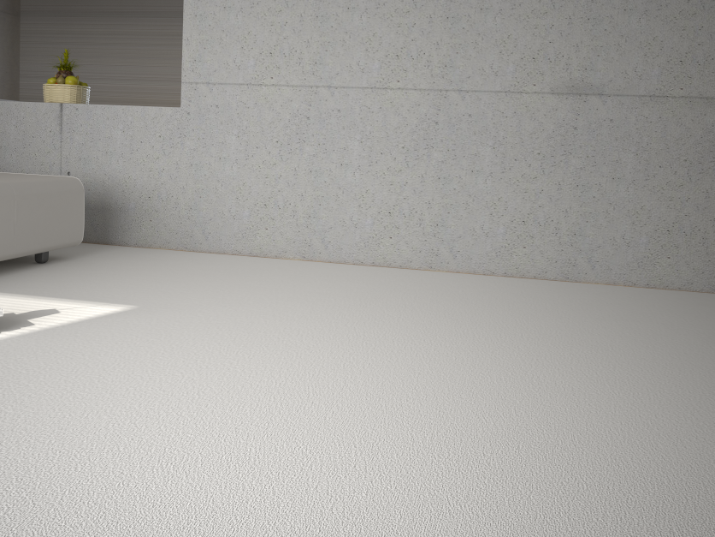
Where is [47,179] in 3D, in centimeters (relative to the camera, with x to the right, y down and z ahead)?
(-187, -54, 453)

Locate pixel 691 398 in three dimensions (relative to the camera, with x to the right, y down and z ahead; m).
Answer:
(1.14, 0.44, 2.62)

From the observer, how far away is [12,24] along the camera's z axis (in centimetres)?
976

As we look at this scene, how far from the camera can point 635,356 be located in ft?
10.2

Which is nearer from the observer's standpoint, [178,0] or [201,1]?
[201,1]

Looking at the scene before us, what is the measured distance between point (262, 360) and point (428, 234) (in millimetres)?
2392

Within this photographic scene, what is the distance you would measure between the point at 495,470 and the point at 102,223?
4.26 metres

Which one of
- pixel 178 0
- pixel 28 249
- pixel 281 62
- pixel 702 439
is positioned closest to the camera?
pixel 702 439

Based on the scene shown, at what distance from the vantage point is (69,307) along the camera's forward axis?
3.52 meters

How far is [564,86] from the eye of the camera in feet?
15.3

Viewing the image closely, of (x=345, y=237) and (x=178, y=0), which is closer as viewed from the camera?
(x=345, y=237)

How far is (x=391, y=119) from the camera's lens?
4.94 m

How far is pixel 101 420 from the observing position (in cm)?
219

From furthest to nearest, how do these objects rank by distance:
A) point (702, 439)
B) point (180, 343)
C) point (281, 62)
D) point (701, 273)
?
point (281, 62)
point (701, 273)
point (180, 343)
point (702, 439)

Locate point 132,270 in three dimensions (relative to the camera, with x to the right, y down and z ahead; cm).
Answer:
(-134, 1, 454)

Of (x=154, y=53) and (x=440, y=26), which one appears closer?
(x=440, y=26)

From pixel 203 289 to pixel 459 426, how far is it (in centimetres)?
215

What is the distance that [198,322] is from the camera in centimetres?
336

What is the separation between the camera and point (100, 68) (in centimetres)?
974

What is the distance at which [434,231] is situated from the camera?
4.99 m

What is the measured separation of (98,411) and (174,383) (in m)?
0.32

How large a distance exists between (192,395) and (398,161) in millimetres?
2882

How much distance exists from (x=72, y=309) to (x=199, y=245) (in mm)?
1924
